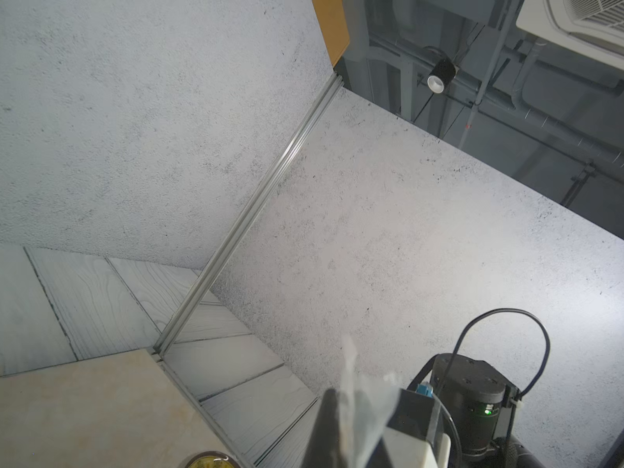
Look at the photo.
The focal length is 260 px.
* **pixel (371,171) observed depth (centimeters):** 73.0
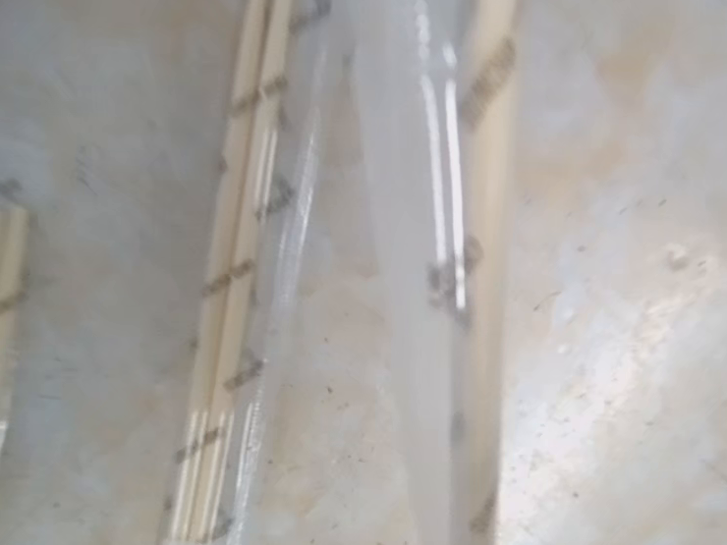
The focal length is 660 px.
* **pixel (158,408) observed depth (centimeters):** 15.8
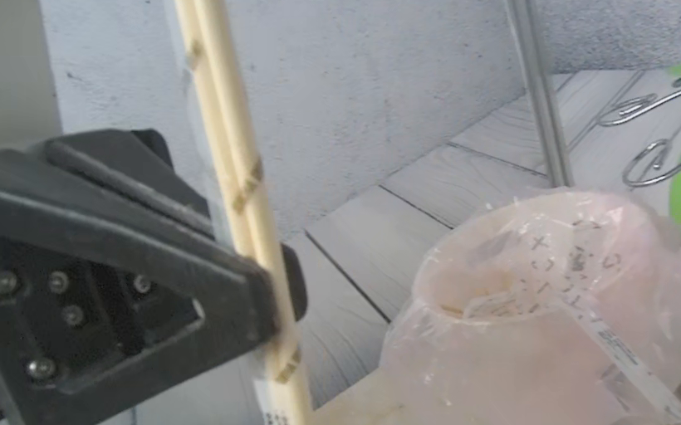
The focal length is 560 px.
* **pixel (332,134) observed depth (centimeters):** 78.3
